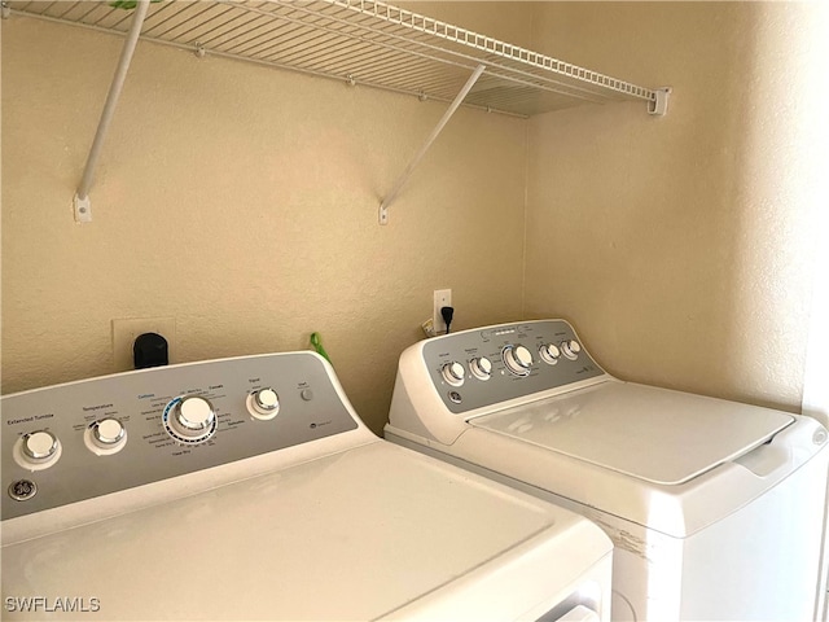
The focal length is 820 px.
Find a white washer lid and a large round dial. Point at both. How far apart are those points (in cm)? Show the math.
White washer lid: at (640, 430), depth: about 157.3 cm
Large round dial: at (191, 419), depth: about 139.4 cm
Gap in the image plane: about 81.0 cm
Depth gap = 157.3 - 139.4 = 17.9 cm
Distance = sqrt(gap in the image plane^2 + depth gap^2) = sqrt(81.0^2 + 17.9^2) = 83.0 cm
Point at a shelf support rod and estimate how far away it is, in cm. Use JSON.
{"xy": [428, 144], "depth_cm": 175.4}
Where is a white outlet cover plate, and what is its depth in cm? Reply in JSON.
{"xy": [135, 331], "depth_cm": 152.8}
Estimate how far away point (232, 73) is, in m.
1.608
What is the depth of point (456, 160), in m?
2.043
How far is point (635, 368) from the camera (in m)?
2.011
